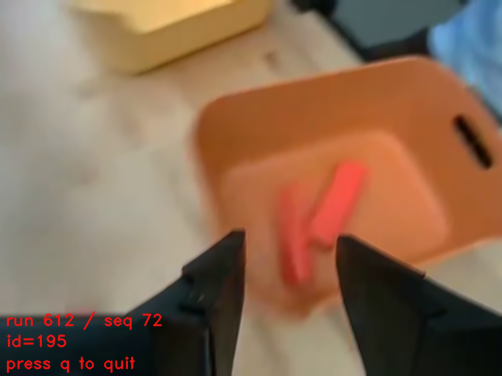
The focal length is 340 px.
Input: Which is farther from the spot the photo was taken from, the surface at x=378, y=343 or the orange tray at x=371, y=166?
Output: The orange tray at x=371, y=166.
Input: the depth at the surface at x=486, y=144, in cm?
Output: 22.9 centimeters.
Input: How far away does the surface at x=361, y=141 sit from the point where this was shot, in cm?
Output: 30.1 centimeters.
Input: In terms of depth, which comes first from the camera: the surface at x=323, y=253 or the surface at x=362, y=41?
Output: The surface at x=323, y=253.
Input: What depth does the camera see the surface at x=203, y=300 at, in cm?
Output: 6.5 centimeters.
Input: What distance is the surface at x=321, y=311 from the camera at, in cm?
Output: 23.8 centimeters.
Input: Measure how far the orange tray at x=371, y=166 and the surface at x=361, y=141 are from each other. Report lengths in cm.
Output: 2.5 centimeters.
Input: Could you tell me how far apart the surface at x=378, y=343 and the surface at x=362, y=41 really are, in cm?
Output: 36.1 centimeters.
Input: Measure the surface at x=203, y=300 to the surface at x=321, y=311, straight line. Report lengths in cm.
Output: 19.6 centimeters.
